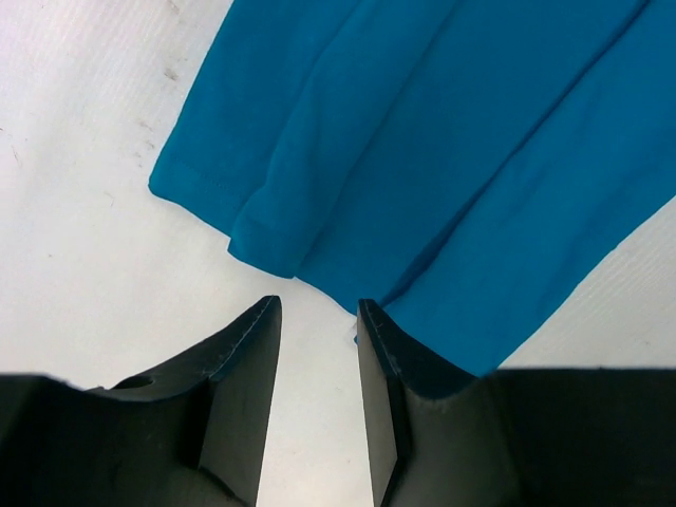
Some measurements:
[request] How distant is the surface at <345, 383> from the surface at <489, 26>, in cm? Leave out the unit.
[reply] 21.1
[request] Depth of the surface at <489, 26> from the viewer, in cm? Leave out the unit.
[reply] 18.2
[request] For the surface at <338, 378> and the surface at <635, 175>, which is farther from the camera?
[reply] surface at <338, 378>
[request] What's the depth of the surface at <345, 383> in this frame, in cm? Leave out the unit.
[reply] 26.6
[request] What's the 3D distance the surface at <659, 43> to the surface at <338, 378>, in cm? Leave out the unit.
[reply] 23.5
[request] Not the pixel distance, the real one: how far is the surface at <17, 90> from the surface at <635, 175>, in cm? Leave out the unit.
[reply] 31.3
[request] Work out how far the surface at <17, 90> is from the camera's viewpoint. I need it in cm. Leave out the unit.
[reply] 21.1
